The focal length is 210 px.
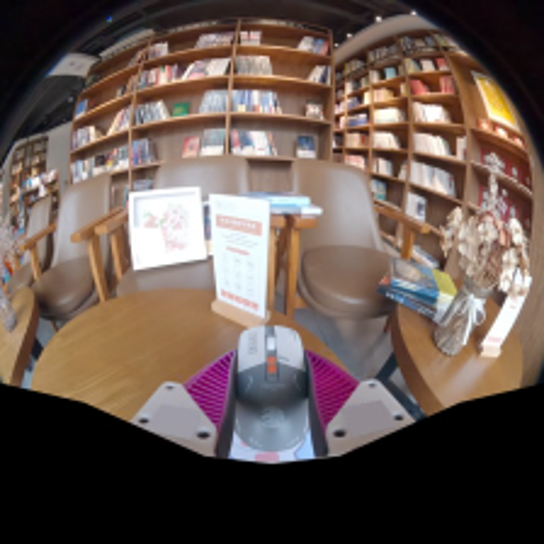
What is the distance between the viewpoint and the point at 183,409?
7.4 cm

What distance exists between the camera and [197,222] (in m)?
0.75

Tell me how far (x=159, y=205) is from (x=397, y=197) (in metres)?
2.75

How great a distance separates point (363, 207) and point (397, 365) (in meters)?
0.76

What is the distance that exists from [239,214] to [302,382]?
0.23 meters

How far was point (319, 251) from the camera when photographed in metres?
0.91

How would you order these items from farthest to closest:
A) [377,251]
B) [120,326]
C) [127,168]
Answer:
[127,168] > [377,251] > [120,326]

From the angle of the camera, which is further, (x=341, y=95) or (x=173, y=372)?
(x=341, y=95)

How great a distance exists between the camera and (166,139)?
59.18 inches

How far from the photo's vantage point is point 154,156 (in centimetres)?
148.9

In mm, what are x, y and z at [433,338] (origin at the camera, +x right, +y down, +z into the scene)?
(336, 141, 328)

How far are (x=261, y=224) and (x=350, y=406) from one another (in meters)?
0.24

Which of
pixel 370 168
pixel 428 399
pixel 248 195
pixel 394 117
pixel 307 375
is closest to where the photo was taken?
pixel 307 375

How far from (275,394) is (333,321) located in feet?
4.00

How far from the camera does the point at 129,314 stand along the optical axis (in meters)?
0.35

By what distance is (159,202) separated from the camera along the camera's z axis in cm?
68.0

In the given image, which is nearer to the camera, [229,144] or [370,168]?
[229,144]

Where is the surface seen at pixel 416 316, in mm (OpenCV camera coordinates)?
(328, 104, 392)

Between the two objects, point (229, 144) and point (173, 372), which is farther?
point (229, 144)

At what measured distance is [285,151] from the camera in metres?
1.76

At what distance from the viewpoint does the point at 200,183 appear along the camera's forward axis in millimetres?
830

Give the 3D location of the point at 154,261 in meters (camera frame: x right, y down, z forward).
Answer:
(-0.423, -0.036, 0.680)

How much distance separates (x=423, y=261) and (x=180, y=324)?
6.956 feet
